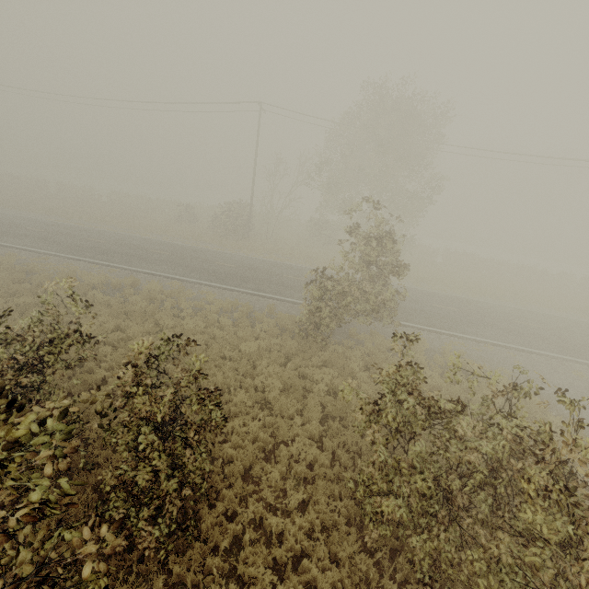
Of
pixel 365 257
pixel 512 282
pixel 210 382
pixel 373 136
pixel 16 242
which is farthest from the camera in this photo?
pixel 512 282

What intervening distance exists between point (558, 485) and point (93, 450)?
8487mm

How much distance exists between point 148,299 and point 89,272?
18.5ft

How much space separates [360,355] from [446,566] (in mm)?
7331

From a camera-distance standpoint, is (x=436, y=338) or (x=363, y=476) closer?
(x=363, y=476)

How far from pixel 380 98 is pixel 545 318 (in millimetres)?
19500

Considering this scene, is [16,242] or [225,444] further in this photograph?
[16,242]

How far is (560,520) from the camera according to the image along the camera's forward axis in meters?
3.33

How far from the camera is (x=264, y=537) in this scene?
601 centimetres

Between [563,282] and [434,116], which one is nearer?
[434,116]

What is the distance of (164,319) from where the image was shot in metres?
13.0

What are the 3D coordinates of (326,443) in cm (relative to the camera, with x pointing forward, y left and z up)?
(815, -88, -411)

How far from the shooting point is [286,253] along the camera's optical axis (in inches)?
1030

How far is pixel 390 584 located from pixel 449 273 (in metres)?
26.5

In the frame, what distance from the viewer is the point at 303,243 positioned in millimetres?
30734

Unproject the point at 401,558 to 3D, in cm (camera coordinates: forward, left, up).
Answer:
(580, -211, -520)

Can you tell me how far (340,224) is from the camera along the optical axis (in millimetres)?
30438

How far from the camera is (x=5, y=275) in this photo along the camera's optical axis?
48.0 ft

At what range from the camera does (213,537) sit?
5773 millimetres

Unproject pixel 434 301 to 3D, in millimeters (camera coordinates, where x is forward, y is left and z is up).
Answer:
(19828, -9449, -465)

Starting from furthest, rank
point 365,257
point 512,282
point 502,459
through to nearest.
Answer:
point 512,282, point 365,257, point 502,459
